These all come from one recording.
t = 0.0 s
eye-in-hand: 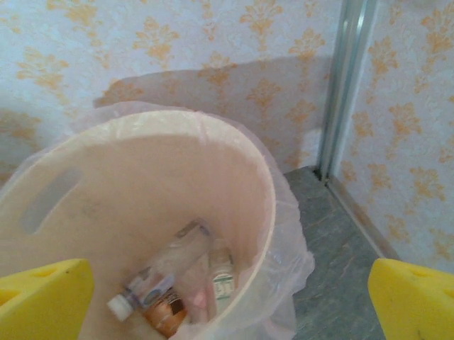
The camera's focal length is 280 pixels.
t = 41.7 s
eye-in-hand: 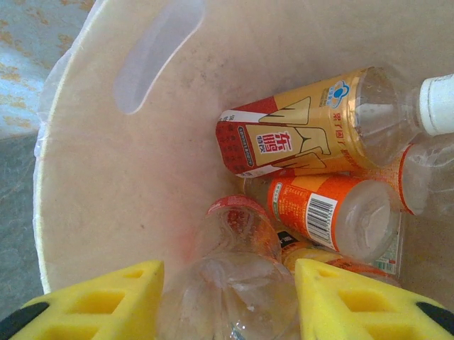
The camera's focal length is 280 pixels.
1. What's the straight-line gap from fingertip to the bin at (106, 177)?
Distance is 3.9 inches.
